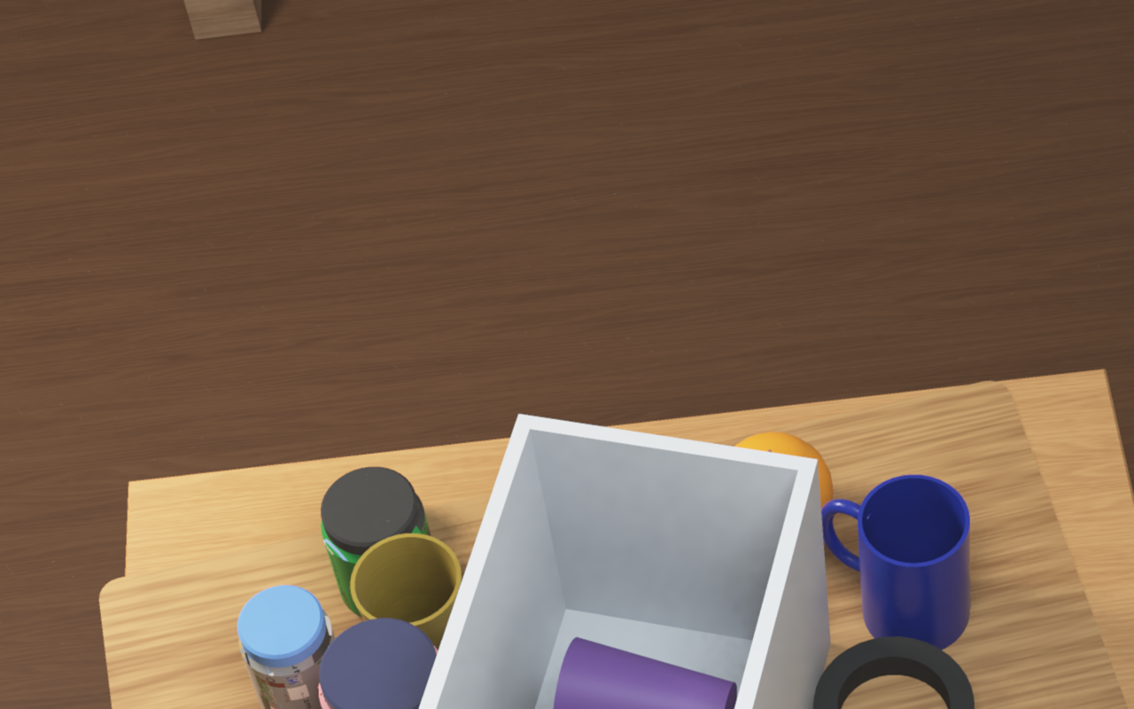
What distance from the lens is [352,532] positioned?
79.88 inches

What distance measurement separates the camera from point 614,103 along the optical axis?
349.9 cm

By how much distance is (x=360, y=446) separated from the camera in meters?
3.227

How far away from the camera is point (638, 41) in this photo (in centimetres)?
355.7

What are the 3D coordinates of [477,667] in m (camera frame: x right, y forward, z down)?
(-0.057, 1.874, 0.200)

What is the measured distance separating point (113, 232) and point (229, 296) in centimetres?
18.3

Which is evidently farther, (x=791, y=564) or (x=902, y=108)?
(x=902, y=108)

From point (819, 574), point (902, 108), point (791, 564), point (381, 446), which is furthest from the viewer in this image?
point (902, 108)

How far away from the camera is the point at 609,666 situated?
1891 mm

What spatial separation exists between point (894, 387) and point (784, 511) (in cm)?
130.0

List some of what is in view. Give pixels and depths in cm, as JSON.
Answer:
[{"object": "jar", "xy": [284, 646], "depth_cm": 198.2}]

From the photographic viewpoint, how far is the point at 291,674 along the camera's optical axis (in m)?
1.991

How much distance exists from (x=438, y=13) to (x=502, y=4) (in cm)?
8.0

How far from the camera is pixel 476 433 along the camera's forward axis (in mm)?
3220

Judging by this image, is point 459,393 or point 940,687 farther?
point 459,393

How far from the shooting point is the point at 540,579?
2003mm

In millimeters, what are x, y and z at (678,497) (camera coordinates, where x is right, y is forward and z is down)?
(73, 1935, 94)

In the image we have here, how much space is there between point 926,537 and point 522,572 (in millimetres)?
296
